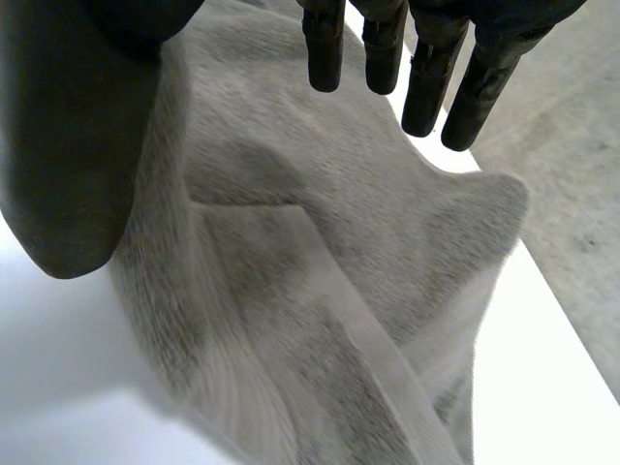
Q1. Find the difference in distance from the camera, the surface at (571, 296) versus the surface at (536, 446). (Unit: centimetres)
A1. 20.2 centimetres

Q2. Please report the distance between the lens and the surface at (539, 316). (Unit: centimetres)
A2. 48.9 centimetres

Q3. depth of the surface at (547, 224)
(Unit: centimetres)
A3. 57.5 centimetres

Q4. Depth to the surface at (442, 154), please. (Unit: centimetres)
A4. 55.1 centimetres

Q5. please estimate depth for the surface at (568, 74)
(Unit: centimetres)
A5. 55.7 centimetres

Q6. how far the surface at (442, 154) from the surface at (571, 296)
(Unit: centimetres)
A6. 28.3 centimetres

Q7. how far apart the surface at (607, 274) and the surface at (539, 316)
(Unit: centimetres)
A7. 13.4 centimetres

